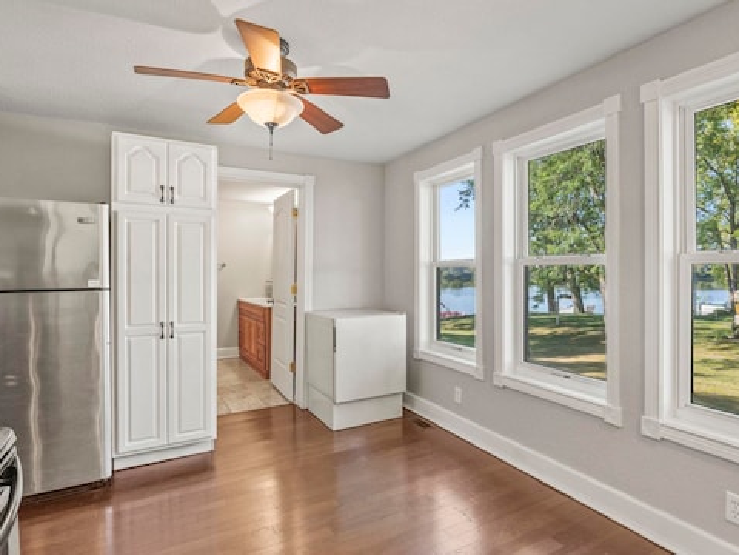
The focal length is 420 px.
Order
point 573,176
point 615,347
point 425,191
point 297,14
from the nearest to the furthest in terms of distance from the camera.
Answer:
point 297,14, point 615,347, point 573,176, point 425,191

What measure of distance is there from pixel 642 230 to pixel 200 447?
3136mm

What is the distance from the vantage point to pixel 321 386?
12.0 feet

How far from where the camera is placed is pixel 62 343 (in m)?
2.52

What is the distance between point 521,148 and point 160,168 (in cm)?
243

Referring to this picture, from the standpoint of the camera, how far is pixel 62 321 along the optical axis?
2.51 metres

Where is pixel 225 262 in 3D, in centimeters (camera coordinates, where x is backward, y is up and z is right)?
(-642, 22, -215)

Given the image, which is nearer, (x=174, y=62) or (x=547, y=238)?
(x=174, y=62)

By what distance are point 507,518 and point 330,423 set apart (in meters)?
1.69

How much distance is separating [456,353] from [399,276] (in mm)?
951

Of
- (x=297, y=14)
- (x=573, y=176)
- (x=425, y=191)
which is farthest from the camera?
(x=425, y=191)

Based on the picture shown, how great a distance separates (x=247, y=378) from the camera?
16.8 ft

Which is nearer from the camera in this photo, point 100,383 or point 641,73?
point 641,73

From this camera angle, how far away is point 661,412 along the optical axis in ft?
6.47

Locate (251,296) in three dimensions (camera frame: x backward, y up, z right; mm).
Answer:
(-6606, -298, -1814)

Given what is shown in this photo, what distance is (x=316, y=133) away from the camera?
334 cm

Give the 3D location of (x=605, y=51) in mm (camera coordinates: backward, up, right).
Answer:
(-2108, 1149, 1207)

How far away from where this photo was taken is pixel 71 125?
10.3 feet

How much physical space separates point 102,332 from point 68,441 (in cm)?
65

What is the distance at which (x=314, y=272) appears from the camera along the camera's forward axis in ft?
13.1

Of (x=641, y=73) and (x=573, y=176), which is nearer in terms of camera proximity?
(x=641, y=73)

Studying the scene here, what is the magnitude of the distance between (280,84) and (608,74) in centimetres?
170

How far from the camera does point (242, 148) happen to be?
370 cm
